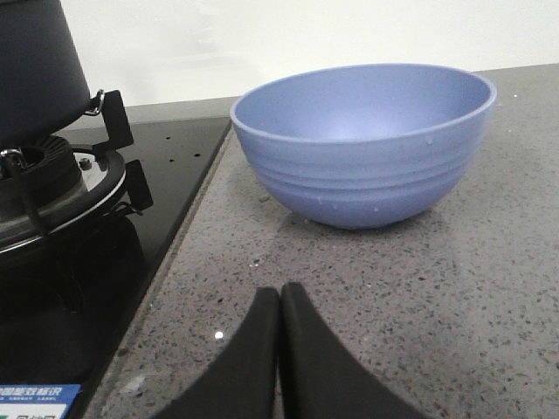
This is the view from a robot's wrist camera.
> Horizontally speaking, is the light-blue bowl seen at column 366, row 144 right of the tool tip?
Yes
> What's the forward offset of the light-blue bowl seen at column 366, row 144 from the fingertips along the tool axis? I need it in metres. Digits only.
0.086
